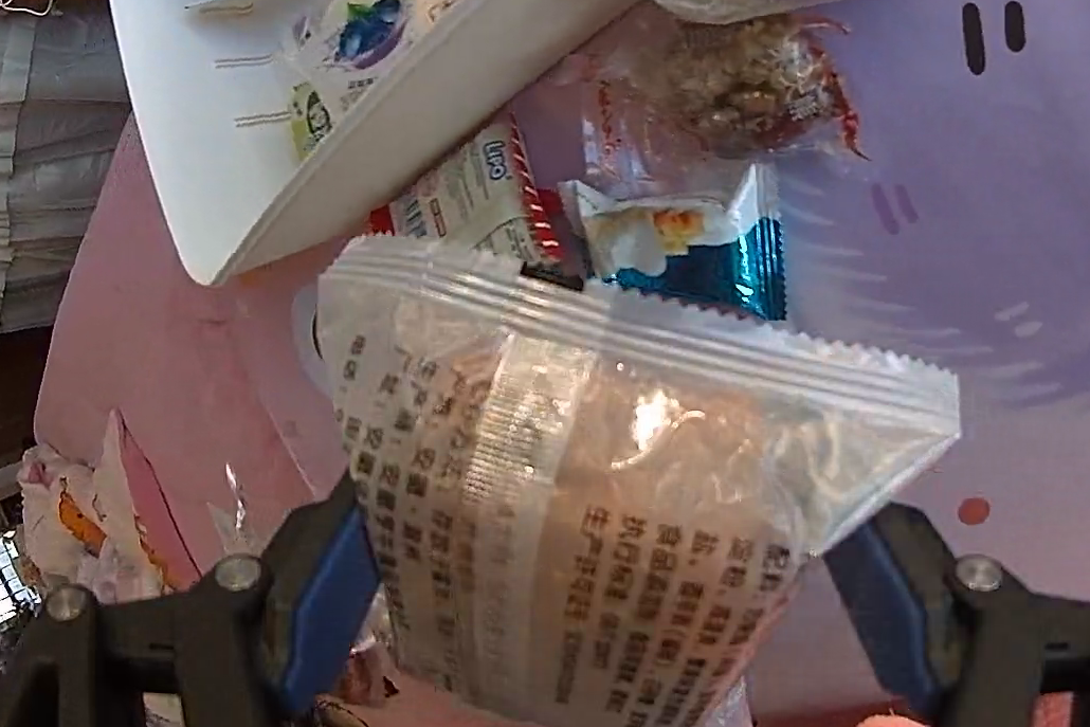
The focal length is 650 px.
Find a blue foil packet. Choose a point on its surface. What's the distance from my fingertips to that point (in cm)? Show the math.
Where the fingertips would meet: pixel (611, 448), depth ≈ 12.9 cm
Blue foil packet: pixel (694, 246), depth ≈ 18.4 cm
Ahead = object depth − fingertip depth = 18.4 − 12.9 = 5.5 cm
Right of the fingertips ≈ 2.4 cm
Down from the fingertips ≈ -4.3 cm
Distance = √(ahead² + right² + down²) = √(5.5² + 2.4² + (-4.3)²) = 7.4 cm
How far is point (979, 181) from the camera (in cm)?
16.4
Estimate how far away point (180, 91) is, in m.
0.251
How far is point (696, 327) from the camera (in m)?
0.089
